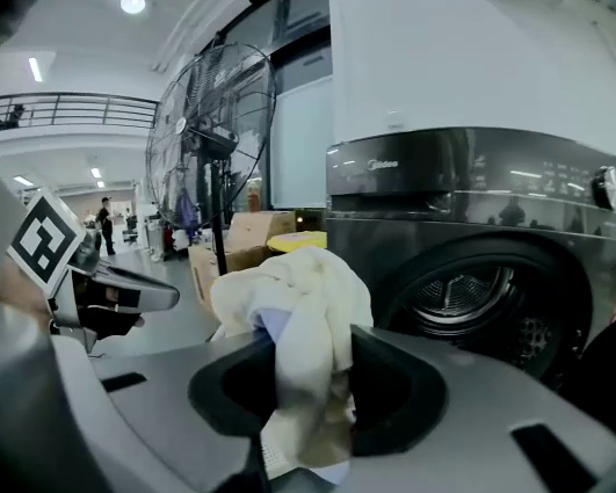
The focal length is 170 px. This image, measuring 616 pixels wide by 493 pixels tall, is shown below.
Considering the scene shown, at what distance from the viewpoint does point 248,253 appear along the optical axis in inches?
42.98

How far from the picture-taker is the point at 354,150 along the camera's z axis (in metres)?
0.257

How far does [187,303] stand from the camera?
1311mm

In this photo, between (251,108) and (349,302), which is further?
(251,108)

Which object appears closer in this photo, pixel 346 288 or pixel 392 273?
pixel 346 288

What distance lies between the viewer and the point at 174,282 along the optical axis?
1700mm

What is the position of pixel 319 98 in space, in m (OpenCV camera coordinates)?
(0.087, -1.356, 1.313)

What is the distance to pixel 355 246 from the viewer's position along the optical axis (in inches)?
11.21

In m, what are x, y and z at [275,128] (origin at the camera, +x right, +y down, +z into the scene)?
(-0.365, -1.270, 1.671)

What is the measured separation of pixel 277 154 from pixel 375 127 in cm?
115.0

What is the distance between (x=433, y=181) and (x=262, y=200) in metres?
1.799

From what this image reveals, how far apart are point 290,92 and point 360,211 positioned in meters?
1.989

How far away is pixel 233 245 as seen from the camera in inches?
49.88

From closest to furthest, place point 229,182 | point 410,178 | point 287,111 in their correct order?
point 410,178 → point 287,111 → point 229,182

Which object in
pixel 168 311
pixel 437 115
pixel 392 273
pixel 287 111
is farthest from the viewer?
pixel 287 111

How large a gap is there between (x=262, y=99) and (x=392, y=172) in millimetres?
2144

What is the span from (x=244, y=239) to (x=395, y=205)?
1262 millimetres

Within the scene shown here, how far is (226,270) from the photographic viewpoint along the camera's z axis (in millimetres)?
767

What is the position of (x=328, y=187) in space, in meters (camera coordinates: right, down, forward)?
(0.036, -0.105, 0.300)

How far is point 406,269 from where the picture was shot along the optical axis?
0.797 feet

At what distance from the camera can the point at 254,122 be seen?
5.773ft

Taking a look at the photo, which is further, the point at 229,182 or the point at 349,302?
the point at 229,182

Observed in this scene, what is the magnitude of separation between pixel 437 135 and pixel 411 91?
95.9 cm
